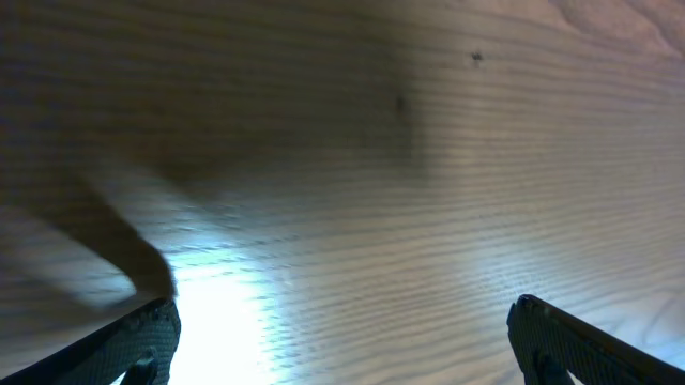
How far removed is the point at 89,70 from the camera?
0.08 metres

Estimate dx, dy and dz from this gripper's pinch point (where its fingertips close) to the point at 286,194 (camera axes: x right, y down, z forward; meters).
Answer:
(-0.018, -0.033, 0.016)

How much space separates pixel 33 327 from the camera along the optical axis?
0.291 feet

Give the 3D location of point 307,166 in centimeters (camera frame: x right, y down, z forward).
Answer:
(-1.2, -0.8, 11.2)

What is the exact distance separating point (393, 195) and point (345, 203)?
0.066ft

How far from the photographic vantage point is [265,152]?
0.343 ft

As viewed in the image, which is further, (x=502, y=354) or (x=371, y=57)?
(x=502, y=354)

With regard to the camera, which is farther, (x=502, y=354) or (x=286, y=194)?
(x=502, y=354)

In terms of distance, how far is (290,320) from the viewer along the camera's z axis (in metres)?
0.12

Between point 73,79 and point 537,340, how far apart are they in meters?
0.13

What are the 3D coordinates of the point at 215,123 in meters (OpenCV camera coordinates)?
(-0.036, -0.019, 0.096)

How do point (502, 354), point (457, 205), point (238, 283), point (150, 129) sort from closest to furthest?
point (150, 129) < point (238, 283) < point (457, 205) < point (502, 354)

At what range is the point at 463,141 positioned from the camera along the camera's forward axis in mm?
140

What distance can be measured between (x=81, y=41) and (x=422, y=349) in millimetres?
165

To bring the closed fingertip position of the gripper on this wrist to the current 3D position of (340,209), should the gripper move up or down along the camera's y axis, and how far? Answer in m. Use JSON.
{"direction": "up", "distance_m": 0.028}

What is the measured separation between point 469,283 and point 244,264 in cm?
10.7

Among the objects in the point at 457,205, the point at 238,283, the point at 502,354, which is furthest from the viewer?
the point at 502,354

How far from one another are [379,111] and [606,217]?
17.7 centimetres

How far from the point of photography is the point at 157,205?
0.10 metres

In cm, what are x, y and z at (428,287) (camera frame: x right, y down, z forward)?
(3.6, 4.1, 15.2)

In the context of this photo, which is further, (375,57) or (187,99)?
(375,57)

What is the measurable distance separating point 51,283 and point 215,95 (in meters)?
0.06

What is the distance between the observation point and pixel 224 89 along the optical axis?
0.10 m

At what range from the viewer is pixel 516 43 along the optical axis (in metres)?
0.14

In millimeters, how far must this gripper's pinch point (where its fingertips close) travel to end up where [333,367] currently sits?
56

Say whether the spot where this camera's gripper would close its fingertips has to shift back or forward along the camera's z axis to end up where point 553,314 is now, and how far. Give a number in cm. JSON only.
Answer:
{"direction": "back", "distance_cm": 1.7}

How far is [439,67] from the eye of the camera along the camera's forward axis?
0.413ft
